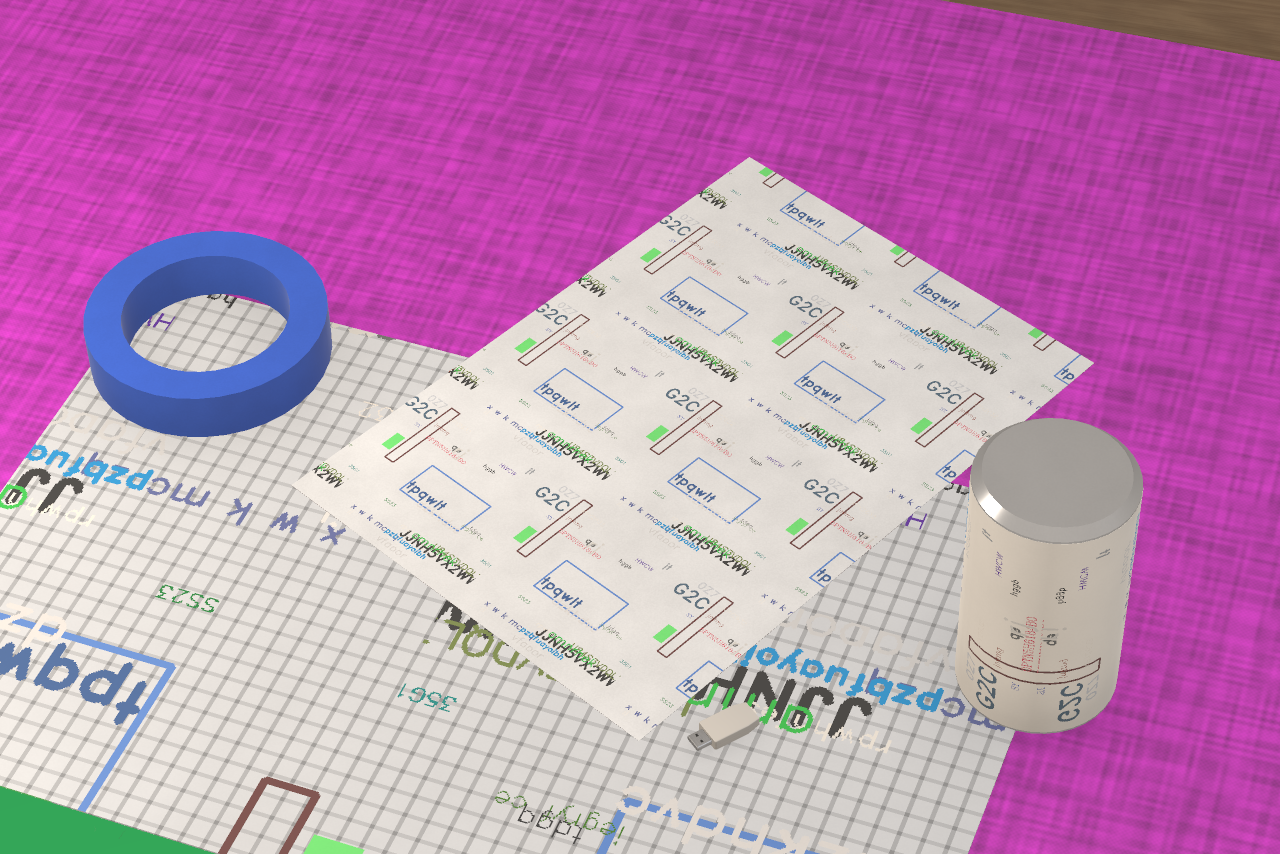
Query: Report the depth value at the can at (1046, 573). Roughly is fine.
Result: 1.2m.
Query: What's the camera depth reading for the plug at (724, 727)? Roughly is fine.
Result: Close to 1.3m.
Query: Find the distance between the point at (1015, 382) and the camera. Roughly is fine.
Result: Approximately 1.4m.
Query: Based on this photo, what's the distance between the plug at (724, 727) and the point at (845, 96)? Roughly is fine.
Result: Best guess: 0.4m.
